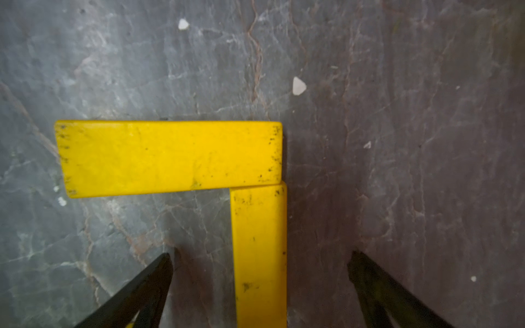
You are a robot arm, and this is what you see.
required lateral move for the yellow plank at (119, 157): left
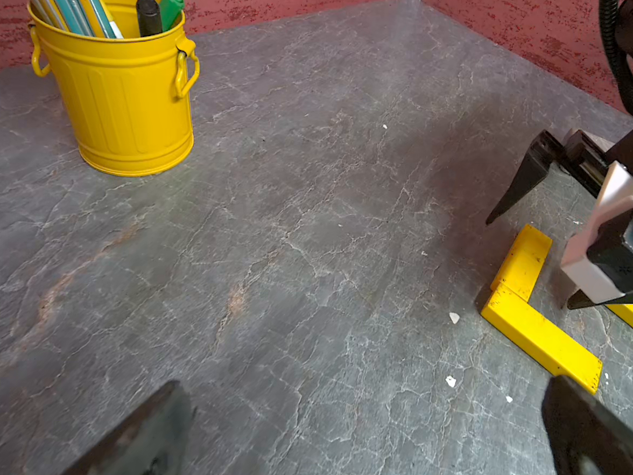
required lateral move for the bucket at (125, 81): left
